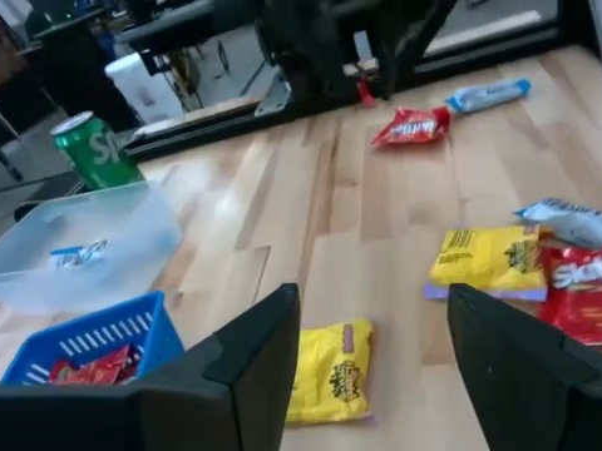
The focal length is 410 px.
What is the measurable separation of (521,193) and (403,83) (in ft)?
0.95

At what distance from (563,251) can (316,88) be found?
43.8cm

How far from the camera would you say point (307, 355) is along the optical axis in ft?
0.83

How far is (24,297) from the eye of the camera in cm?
41.8

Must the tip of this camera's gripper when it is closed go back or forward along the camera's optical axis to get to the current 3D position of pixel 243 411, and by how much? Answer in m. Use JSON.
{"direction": "back", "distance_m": 0.045}

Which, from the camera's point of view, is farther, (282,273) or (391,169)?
(391,169)

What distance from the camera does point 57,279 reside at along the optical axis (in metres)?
0.38

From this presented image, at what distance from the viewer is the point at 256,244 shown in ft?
1.32

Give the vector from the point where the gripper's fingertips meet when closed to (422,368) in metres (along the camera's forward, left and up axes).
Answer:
(0.129, -0.052, -0.066)

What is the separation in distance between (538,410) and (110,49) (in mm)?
5123

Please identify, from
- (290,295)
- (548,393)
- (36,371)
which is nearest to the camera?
(548,393)

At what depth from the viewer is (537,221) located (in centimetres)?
27.5

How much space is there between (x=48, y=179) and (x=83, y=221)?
3.80 m

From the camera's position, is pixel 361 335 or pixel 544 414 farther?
pixel 361 335

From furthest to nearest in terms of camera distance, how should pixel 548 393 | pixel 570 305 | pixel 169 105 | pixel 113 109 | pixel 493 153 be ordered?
pixel 113 109
pixel 169 105
pixel 493 153
pixel 570 305
pixel 548 393

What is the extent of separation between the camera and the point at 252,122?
24.63 inches

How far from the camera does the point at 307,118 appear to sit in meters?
0.60

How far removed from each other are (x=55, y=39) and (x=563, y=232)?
4624mm

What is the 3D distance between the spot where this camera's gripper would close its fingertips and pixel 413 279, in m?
0.20

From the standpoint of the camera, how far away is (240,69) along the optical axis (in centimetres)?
419.4

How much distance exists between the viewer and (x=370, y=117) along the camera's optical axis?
0.53 metres

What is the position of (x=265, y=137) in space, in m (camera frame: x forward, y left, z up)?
(0.602, 0.051, 0.129)

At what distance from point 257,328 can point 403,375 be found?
0.19 metres

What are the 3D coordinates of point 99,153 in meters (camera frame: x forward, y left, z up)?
(0.524, 0.247, 0.089)

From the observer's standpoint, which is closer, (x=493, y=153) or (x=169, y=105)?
(x=493, y=153)

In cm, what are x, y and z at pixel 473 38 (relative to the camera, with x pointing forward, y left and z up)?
(57.4, -25.3, 27.6)

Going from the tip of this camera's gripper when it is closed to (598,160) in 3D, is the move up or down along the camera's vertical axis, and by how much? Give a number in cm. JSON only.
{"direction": "up", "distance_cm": 7.4}
